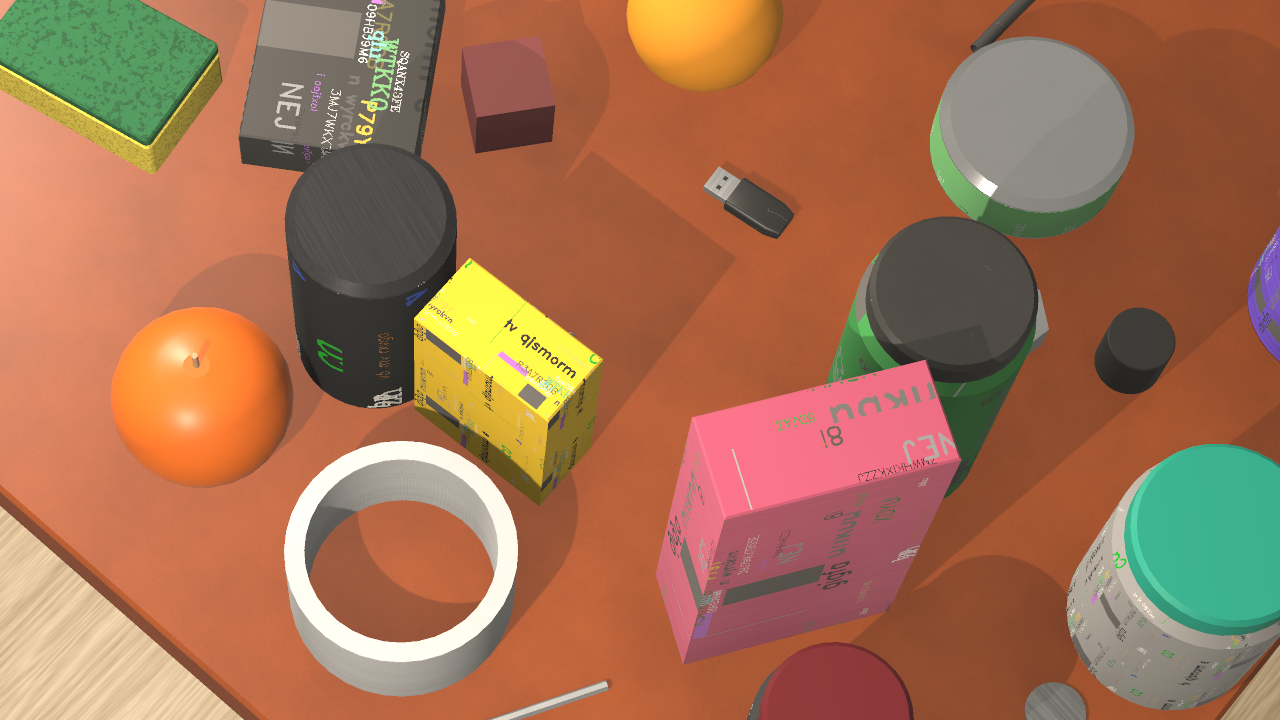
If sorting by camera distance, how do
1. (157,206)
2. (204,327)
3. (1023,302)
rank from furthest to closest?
(157,206) → (204,327) → (1023,302)

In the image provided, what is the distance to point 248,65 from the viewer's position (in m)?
1.267

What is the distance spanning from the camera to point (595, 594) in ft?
3.884

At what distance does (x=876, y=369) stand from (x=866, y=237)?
0.174m

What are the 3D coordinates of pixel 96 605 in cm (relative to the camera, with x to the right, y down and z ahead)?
(-39.3, 17.7, 208.7)

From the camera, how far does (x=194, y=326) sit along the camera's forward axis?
1148 mm

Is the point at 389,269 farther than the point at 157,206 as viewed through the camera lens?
No

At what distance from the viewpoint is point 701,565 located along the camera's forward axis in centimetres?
107.8

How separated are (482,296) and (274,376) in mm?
94

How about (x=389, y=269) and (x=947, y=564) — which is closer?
(x=389, y=269)

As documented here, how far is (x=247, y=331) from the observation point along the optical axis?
45.50 inches

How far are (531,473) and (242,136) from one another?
0.640 ft

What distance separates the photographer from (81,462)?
119.1 cm

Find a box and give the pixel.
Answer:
(802,509)

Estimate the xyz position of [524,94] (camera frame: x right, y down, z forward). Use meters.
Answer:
(-0.049, -0.113, 1.232)

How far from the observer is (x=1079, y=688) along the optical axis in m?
1.183

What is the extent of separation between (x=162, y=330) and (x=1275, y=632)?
45.0 cm

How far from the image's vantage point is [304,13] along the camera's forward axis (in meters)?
1.247
